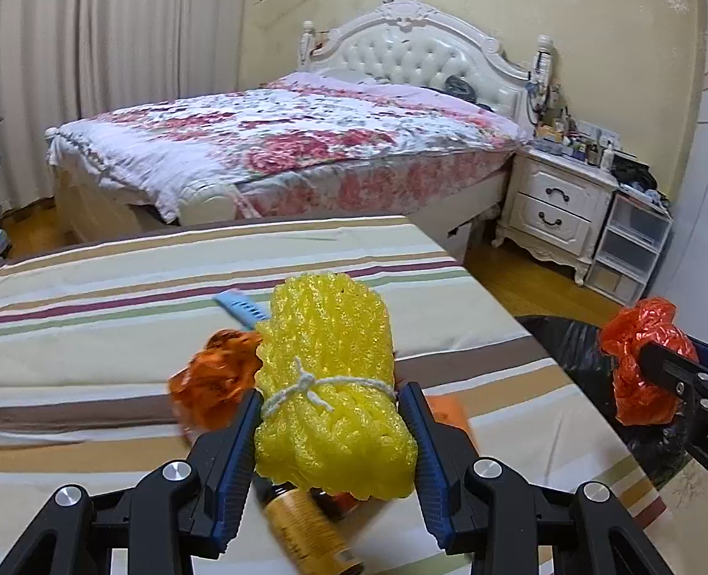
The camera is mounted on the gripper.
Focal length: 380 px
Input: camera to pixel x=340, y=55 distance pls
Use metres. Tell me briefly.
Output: Roughly 2.40 m from the viewpoint.
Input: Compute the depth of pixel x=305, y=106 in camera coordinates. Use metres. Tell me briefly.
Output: About 1.42 m.
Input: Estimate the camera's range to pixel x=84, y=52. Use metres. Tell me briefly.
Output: The depth is 1.69 m.
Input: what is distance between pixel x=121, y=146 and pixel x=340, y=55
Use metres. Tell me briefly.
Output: Just about 2.18 m.
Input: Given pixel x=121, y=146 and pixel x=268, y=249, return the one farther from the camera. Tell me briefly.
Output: The farther one is pixel x=121, y=146.
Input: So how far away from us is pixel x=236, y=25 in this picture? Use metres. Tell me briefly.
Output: About 2.54 m from the camera.
